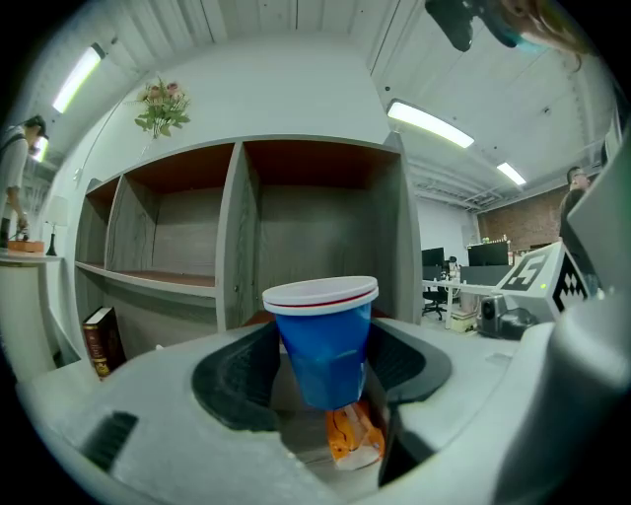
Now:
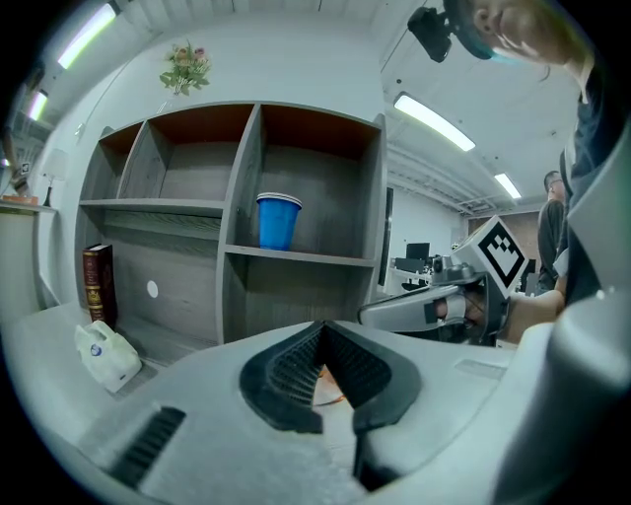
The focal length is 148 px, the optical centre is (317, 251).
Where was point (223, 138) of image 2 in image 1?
[210, 184]
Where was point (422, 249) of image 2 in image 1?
[436, 254]
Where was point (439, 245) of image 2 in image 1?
[451, 246]
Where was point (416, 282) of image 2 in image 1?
[435, 289]
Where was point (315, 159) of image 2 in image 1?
[319, 194]
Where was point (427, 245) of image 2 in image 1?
[441, 249]
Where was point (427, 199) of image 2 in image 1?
[432, 202]
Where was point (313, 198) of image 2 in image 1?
[320, 240]
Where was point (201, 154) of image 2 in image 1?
[189, 203]
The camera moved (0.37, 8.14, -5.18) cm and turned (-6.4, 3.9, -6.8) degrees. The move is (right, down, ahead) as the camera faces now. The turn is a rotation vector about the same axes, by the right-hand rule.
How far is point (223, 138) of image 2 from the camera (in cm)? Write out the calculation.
In image 1: (210, 184)
Lens distortion: too large to triangulate
Depth ~ 29.9 cm
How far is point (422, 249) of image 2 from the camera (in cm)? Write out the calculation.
In image 1: (436, 254)
Lens distortion: too large to triangulate
Depth ~ 250.6 cm
